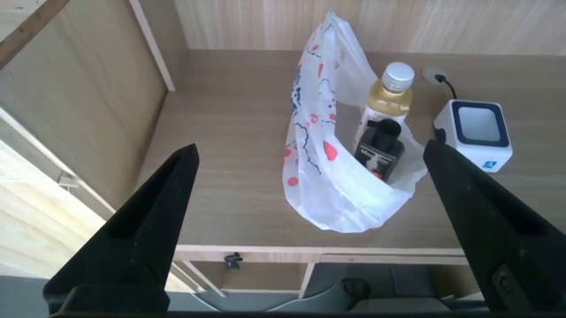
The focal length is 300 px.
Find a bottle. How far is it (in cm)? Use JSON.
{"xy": [390, 98], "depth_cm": 42.0}
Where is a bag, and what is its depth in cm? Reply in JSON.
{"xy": [337, 194], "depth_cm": 42.3}
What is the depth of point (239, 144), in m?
0.557
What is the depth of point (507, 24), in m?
0.648
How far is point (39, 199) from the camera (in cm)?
43.2
